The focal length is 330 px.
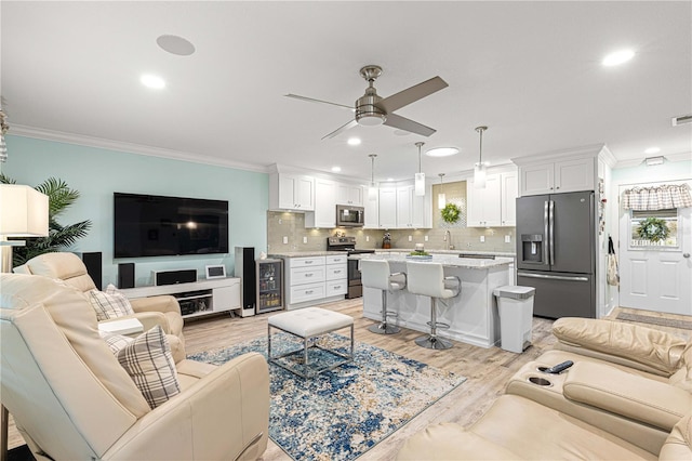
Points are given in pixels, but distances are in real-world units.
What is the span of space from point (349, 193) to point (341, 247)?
113 cm

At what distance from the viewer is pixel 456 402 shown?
2420 mm

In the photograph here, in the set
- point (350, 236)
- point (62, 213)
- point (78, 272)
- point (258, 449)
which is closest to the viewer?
point (258, 449)

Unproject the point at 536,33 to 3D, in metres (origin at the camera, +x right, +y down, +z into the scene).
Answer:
(1.12, -1.15, 1.91)

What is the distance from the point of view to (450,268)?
381 centimetres

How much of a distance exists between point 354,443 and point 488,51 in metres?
2.58

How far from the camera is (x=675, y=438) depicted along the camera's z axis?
0.86 meters

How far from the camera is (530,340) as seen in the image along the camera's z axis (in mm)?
3654

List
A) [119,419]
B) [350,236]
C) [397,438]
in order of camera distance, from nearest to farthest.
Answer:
1. [119,419]
2. [397,438]
3. [350,236]

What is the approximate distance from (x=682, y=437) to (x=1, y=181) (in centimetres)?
495

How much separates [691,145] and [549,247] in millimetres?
2203

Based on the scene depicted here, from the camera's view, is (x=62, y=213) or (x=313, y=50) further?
(x=62, y=213)

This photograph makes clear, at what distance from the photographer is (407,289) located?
4055 millimetres

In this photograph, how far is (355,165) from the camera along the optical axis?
552 cm

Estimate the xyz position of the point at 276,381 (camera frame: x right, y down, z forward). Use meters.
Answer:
(-0.59, 1.27, 2.74)

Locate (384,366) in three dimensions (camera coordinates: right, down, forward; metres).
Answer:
(0.36, 1.27, 3.04)

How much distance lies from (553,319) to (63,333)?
5414 millimetres

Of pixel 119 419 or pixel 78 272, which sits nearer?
pixel 119 419

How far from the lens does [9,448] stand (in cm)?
192

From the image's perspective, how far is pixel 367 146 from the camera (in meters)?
4.37

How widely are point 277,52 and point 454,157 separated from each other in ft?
11.6

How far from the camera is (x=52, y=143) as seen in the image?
12.3 feet

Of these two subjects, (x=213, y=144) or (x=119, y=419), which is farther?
(x=213, y=144)
